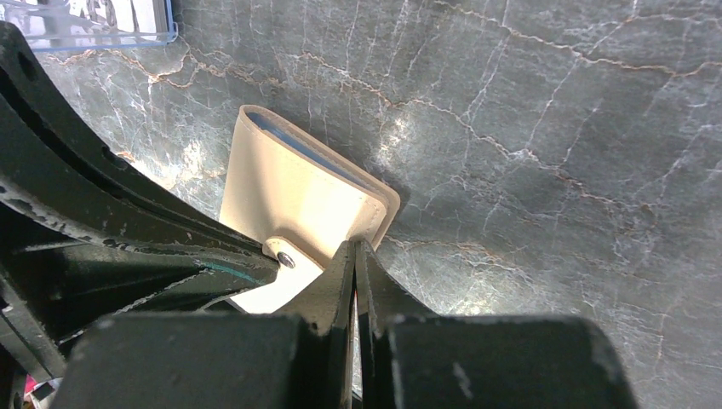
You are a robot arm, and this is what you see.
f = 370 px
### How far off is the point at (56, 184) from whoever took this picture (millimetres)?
85 millimetres

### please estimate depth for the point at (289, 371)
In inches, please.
1.3 inches

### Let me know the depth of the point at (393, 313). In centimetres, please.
7.8 centimetres

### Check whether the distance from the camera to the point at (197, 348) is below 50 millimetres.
yep

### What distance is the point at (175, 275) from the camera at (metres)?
0.133 metres

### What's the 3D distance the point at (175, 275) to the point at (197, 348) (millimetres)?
114 millimetres

